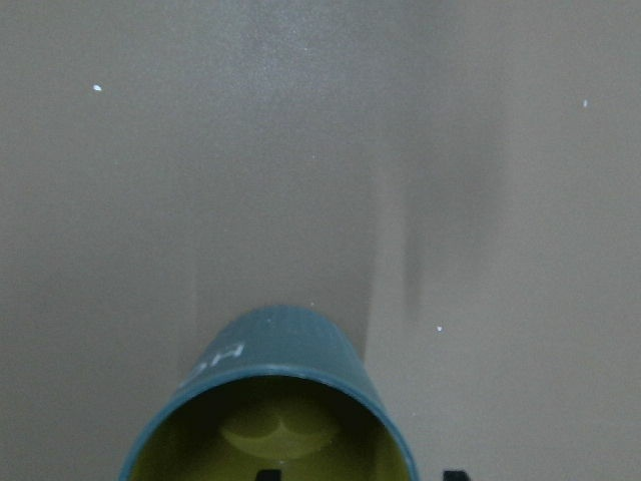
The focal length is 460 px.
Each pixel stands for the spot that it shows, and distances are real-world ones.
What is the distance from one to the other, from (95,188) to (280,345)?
118 mm

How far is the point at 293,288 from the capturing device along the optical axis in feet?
0.716

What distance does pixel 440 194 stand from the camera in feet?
0.720

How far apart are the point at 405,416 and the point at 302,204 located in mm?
113

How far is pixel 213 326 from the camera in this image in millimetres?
217

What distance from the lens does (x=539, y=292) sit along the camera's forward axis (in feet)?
0.735

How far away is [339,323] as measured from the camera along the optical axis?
21.9 centimetres

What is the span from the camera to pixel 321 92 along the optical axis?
0.702 feet

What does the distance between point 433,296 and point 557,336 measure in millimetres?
65

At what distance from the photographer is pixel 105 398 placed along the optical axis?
21.6 centimetres

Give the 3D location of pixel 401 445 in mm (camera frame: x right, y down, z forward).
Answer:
(25, 66, 148)

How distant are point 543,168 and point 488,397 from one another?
0.114 meters

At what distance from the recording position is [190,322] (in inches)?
8.53

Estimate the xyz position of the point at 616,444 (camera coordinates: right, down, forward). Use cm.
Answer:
(14.8, 10.3, 23.1)

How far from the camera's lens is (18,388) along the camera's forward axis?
21.4 centimetres

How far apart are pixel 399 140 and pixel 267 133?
61mm

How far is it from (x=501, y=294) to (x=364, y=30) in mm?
140

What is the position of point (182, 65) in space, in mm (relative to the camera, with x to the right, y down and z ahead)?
(-63, -79, 210)
